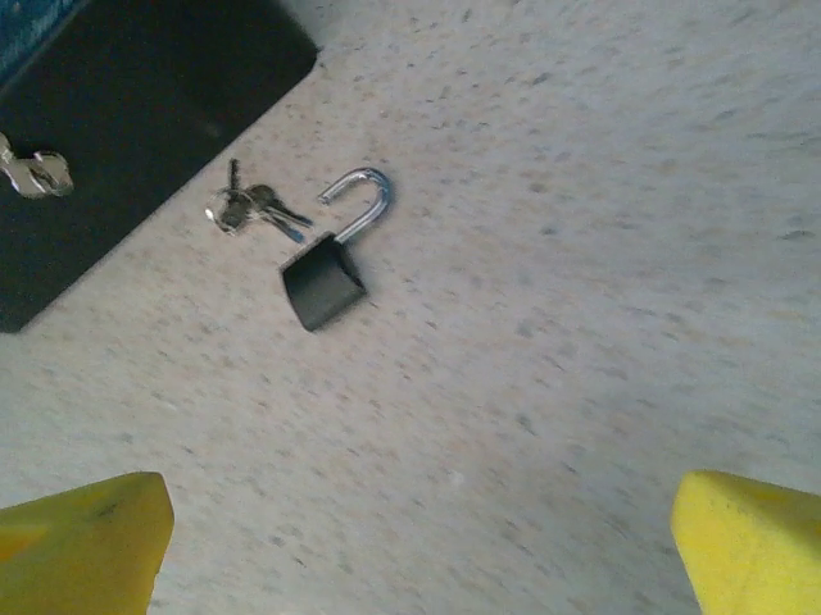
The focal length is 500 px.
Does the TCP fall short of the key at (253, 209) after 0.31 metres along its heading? No.
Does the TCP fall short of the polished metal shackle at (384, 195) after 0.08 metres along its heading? Yes.
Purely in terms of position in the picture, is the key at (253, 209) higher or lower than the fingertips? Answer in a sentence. In the picture, the key at (253, 209) appears higher than the fingertips.
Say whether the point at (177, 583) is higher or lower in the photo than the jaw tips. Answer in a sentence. In the photo, the point at (177, 583) appears lower than the jaw tips.
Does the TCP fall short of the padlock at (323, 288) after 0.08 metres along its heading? Yes.
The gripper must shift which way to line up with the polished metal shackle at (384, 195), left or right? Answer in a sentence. To center on the polished metal shackle at (384, 195), the arm must translate left.
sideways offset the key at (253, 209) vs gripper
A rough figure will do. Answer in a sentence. To be in line with the key at (253, 209), the fingertips should slide 0.08 metres to the left.
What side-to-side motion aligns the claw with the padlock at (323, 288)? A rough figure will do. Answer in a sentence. The lateral shift required before the jaws line up with the padlock at (323, 288) is 0.04 metres to the left.
